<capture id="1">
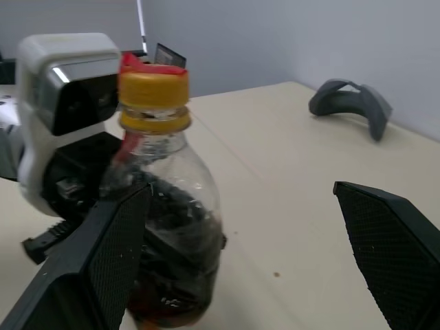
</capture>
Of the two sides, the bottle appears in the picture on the left.
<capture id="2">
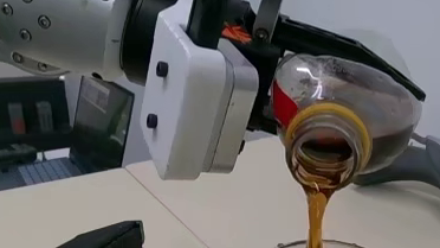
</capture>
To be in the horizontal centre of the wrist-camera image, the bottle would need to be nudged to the left.
